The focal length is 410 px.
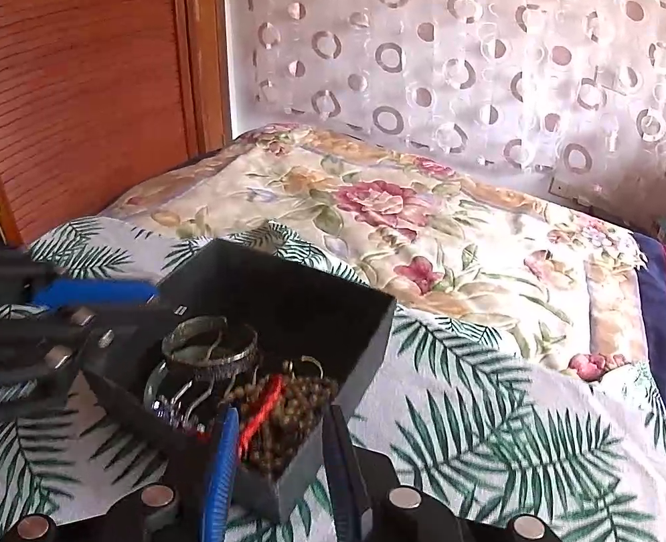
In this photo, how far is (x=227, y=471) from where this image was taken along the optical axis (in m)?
0.086

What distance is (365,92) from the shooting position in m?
1.905

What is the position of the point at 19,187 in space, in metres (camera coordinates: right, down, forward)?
(-0.699, -0.214, 0.728)

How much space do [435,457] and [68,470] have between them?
211 millimetres

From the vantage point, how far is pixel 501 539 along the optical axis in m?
0.066

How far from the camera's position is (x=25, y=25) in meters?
0.593

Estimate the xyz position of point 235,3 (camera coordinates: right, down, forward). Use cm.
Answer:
(-46.4, -145.3, 183.3)

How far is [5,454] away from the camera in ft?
0.579

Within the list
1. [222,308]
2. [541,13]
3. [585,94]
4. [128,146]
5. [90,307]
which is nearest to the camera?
[90,307]

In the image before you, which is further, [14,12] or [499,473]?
[14,12]

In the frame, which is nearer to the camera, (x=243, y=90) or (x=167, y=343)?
(x=167, y=343)

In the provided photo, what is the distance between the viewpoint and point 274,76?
2.025 meters

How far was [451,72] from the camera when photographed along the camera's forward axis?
168.5 cm

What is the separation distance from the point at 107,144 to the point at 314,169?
59.3cm

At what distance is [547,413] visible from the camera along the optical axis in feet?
0.760

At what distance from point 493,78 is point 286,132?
101.7cm

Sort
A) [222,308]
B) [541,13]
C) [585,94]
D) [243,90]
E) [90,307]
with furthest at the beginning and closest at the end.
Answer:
[243,90], [585,94], [541,13], [222,308], [90,307]

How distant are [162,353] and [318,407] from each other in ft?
0.315

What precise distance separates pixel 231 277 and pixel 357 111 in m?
1.904

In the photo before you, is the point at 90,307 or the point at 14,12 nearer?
the point at 90,307

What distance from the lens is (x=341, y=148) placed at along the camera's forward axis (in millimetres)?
1313

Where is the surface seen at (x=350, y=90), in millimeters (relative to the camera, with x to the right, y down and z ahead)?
(107, -902, 1930)

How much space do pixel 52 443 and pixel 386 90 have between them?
1.984 m
